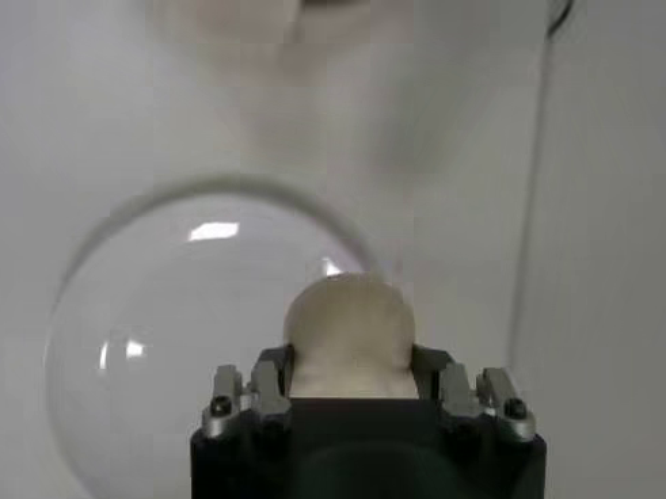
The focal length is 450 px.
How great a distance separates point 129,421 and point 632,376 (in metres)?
0.46

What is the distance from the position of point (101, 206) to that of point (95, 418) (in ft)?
0.64

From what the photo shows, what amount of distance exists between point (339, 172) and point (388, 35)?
0.16 meters

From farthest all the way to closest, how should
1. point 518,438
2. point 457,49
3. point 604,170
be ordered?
1. point 457,49
2. point 604,170
3. point 518,438

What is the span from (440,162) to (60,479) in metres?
0.49

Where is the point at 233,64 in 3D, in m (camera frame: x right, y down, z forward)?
(-0.098, -0.183, 0.438)

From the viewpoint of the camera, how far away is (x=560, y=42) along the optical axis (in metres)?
0.51

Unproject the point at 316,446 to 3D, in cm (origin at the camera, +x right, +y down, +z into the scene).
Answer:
(-0.5, 6.1, 13.7)

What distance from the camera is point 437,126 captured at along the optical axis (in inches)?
19.25

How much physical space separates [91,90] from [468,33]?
0.40m

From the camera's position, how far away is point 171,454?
1.393ft

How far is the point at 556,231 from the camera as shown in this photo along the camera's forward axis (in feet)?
1.60

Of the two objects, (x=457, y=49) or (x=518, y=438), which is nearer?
(x=518, y=438)

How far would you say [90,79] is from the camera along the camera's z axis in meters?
0.41

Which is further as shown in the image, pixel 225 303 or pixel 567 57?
pixel 567 57

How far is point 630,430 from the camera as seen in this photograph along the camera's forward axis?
0.38 m

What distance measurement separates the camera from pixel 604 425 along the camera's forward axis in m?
0.40

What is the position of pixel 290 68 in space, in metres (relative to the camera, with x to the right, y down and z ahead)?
(-0.043, -0.184, 0.451)

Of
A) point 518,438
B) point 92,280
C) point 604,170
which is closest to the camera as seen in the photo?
point 518,438

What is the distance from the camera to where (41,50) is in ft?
1.32

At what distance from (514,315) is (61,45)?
1.785ft

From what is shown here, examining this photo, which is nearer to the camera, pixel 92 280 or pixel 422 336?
pixel 92 280

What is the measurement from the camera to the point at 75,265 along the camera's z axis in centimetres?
40.8
